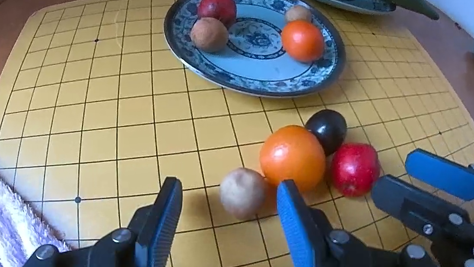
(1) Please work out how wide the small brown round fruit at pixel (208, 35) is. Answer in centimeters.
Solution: 2.6 centimeters
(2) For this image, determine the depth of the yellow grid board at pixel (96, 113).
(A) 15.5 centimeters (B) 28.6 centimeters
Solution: A
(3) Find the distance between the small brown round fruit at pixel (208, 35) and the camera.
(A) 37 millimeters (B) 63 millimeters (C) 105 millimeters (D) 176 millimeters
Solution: D
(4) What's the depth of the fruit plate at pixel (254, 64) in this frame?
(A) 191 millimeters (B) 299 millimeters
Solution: A
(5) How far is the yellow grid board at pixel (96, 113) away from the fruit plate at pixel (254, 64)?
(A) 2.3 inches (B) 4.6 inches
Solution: B
